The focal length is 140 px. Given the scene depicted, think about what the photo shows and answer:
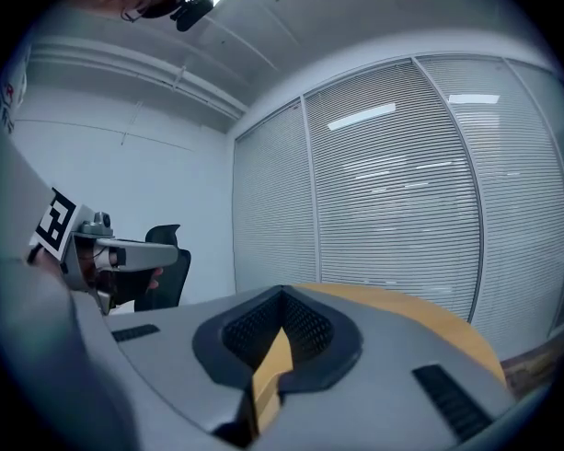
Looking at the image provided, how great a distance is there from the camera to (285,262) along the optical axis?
3.869 ft

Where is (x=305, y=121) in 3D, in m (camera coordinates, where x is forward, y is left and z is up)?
(1.026, -0.204, 0.913)

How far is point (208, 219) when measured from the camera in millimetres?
1603

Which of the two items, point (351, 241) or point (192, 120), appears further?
point (192, 120)

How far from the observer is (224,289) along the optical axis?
64.44 inches

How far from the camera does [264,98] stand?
1369 millimetres

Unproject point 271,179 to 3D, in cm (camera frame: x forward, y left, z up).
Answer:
(128.3, 9.8, 43.4)

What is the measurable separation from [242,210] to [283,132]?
0.95 metres

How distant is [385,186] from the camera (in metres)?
0.70

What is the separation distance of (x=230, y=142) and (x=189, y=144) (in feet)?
1.88

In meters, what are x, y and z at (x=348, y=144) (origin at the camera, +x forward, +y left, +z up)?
(0.833, -0.464, 0.567)

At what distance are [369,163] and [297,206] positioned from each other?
2.005ft

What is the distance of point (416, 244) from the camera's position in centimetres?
59.9

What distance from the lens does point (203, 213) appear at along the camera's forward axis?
1.57 metres

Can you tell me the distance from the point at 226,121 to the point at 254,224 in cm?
188.6

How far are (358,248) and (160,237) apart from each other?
1.29m

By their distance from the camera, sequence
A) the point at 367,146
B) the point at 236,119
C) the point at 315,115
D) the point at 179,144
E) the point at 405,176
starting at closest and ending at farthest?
the point at 405,176 → the point at 367,146 → the point at 315,115 → the point at 179,144 → the point at 236,119

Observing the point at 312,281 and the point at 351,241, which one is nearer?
the point at 351,241

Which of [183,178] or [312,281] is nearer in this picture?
[312,281]

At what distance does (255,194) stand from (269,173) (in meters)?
0.27

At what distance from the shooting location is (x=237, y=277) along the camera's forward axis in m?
1.66

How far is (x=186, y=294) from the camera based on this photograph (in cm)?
131.8

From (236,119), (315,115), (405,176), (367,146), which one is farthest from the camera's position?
(236,119)
